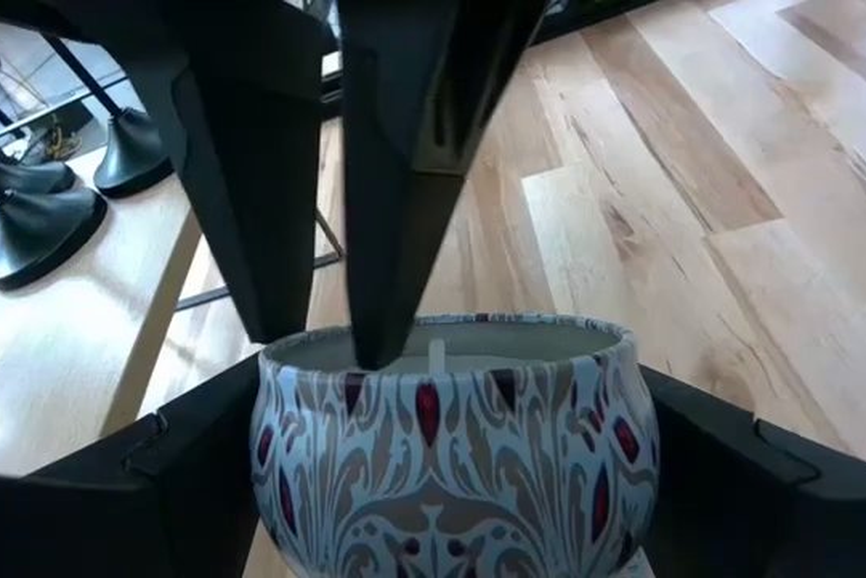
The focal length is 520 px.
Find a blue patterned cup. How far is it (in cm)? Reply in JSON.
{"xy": [470, 471], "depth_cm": 5.9}
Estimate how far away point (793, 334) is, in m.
0.25
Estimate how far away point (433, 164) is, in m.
0.08
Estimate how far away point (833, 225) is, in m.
0.28
